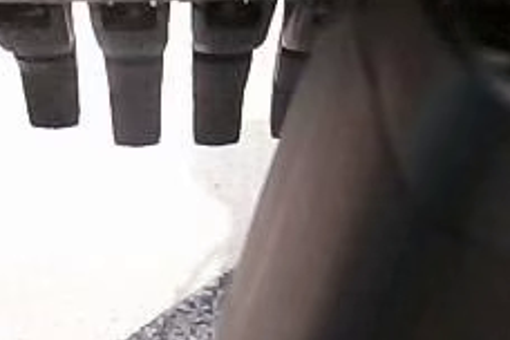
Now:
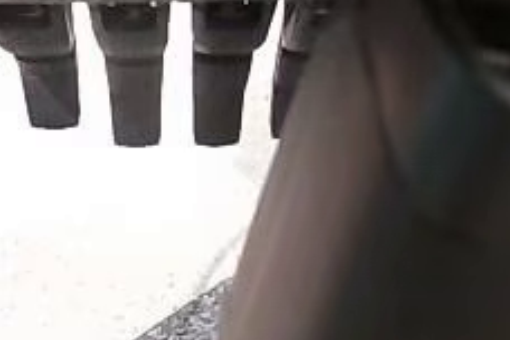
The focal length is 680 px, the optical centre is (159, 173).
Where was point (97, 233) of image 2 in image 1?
[41, 275]
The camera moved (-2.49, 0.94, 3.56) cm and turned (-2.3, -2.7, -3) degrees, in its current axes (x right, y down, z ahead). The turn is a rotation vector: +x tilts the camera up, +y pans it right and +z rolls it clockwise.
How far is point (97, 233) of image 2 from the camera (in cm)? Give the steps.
Same point in image 1: (41, 275)
Lens distortion: small
Without the rotation = (41, 275) rotated by (2.3, 2.7, 3) degrees = (70, 241)
Shift in x = 70 - 97 = -27 px
Pixels from centre = 70 - 159 = -89 px
Depth = (focal length × move right - pixels from centre × move ahead) / shift = (680 × (-2.49) - (-89) × 3.56) / (-27) = (-1693.2 - (-316.84)) / (-27) = -1376.36 / (-27) = 51.0 cm
